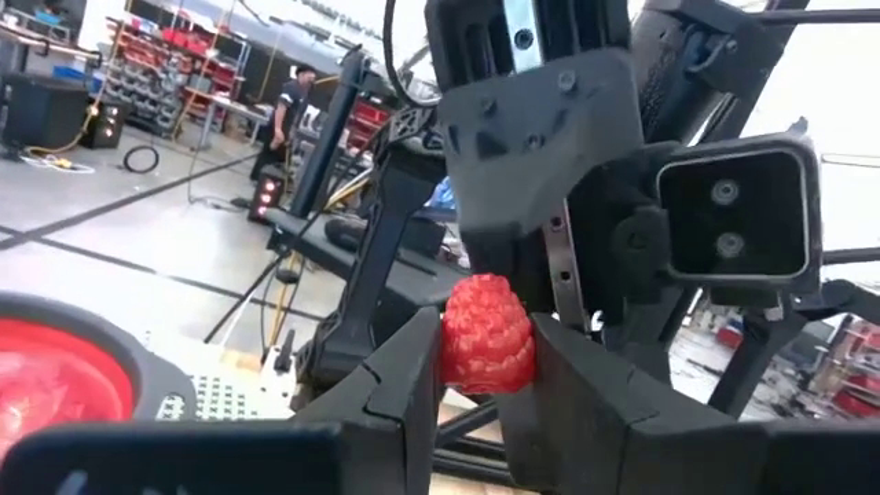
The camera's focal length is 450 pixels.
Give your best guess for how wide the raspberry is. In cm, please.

1.9 cm

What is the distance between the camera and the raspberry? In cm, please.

9.1 cm

